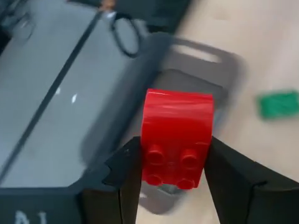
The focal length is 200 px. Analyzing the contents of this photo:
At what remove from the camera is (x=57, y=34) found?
5.629 ft

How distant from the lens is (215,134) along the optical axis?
0.900 feet

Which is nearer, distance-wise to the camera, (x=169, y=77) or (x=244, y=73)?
(x=244, y=73)

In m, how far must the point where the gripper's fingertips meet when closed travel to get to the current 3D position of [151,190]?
0.14

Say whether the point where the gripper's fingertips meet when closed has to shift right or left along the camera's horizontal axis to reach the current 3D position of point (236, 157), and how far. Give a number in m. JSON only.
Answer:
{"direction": "right", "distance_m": 0.022}

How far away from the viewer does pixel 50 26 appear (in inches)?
69.91

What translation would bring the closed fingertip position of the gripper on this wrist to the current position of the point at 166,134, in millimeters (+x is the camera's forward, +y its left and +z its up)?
(-20, 5, 10)

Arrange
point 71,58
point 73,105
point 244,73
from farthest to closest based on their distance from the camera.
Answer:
point 71,58, point 73,105, point 244,73

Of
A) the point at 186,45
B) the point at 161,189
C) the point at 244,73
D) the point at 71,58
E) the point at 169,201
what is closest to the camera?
the point at 169,201

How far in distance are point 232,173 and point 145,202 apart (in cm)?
16.3

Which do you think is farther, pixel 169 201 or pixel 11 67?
pixel 11 67

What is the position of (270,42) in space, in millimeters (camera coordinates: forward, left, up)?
(286, -175, 100)

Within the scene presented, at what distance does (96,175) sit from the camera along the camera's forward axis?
67 mm

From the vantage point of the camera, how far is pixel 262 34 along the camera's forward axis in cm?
29.3

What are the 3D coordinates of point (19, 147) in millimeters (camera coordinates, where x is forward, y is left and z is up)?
(1476, 949, -257)

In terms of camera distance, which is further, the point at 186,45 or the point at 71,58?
the point at 71,58

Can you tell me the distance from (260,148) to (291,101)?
6.9 cm

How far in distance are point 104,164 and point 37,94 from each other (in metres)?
1.75

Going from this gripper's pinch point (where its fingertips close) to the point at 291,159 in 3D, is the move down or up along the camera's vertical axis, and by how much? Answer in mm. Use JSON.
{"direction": "down", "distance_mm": 37}

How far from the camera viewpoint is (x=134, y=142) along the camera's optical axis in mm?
98

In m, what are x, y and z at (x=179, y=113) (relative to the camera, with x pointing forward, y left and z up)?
(0.087, -0.013, -0.001)

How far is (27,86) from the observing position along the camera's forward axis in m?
1.65

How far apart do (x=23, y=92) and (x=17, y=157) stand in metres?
0.52

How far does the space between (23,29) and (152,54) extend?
2.10 m

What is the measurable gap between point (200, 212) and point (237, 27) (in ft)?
0.90

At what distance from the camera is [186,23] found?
1.117 ft

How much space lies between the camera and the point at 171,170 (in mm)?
97
